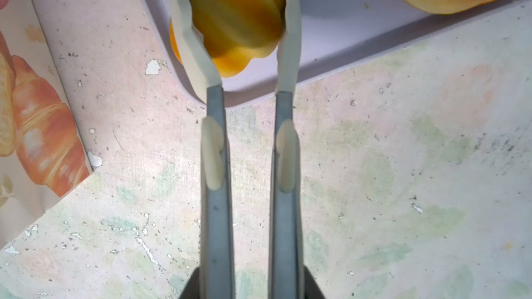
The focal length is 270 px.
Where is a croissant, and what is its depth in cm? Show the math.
Pixel: (48, 144)
Opposite edges: (19, 57), (64, 194)
Apparent size = sqrt((64 - 19)^2 + (194 - 57)^2) = 144 px
Real size: about 8.8 cm
Depth = focal length * real size / apparent size = 270 * 8.8 / 144 = 16.5 cm
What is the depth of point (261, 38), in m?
0.126
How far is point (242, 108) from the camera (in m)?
0.198
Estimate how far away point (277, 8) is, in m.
0.128
